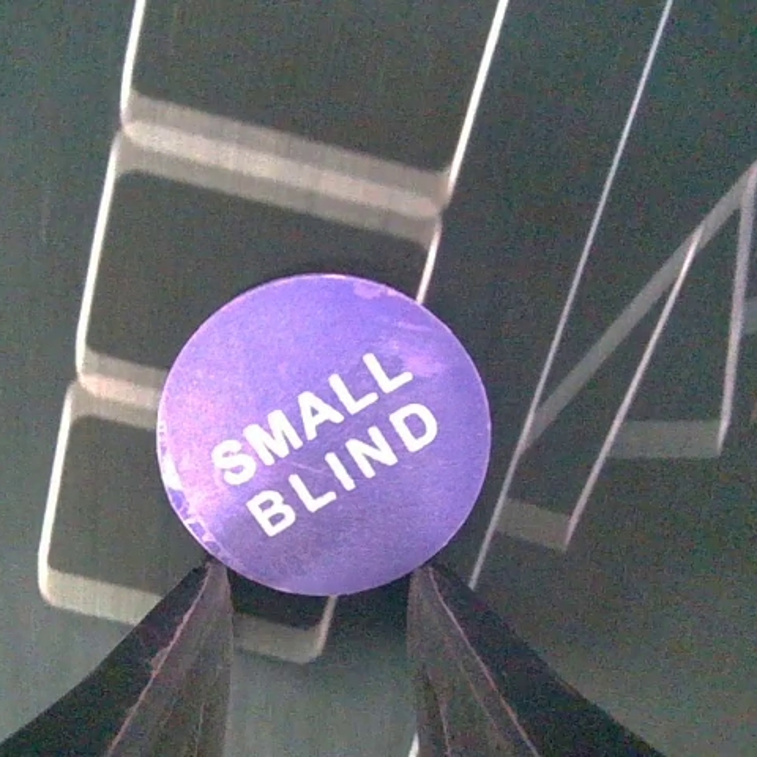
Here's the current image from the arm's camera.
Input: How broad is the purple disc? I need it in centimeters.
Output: 4.4
